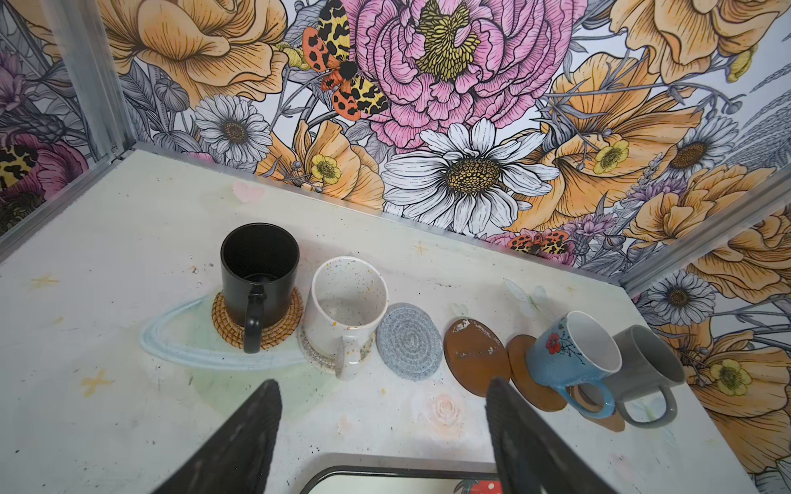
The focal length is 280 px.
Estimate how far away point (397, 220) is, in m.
0.608
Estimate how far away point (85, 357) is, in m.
0.280
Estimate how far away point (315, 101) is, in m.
0.465
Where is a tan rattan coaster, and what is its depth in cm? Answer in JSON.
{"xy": [278, 332], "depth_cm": 35.3}
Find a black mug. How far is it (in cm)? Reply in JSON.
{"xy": [259, 251], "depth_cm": 35.0}
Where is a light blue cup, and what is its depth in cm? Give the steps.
Position in the image: (572, 355)
Edges: (561, 395), (606, 331)
Size in pixels = sqrt((606 - 561)**2 + (395 - 331)**2) = 78 px
Real size ~ 10.8 cm
Distance from the camera = focal length * real size / size in pixels = 280 * 10.8 / 78 = 38.8 cm
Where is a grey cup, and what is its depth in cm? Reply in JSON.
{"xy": [652, 371], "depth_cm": 37.6}
